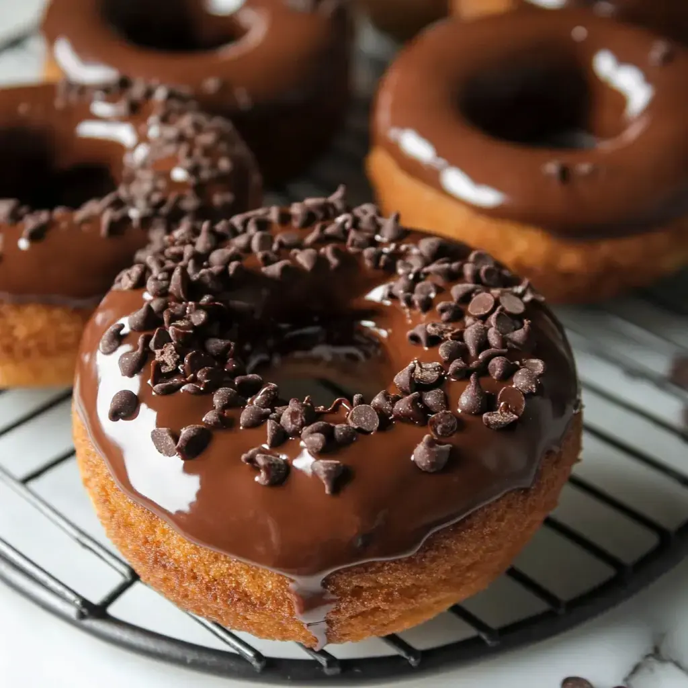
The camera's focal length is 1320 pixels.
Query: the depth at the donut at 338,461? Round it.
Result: 21 cm
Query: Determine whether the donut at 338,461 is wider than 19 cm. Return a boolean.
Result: false
